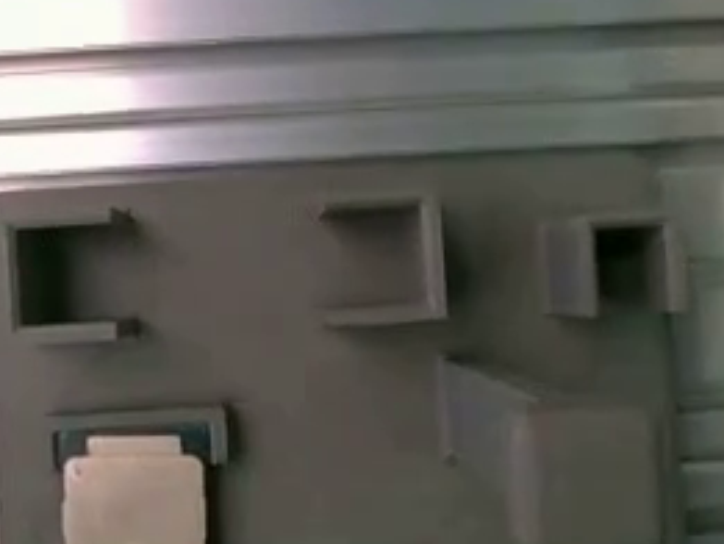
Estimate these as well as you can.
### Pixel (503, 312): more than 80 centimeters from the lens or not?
no

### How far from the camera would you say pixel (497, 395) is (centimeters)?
Roughly 27.2 centimeters from the viewpoint.

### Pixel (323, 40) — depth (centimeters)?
Its depth is about 35.9 centimeters.

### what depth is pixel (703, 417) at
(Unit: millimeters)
Looks like 370 millimeters.

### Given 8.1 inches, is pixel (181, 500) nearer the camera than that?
no

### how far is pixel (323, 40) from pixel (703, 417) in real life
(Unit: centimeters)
Around 17.4 centimeters, point to point.

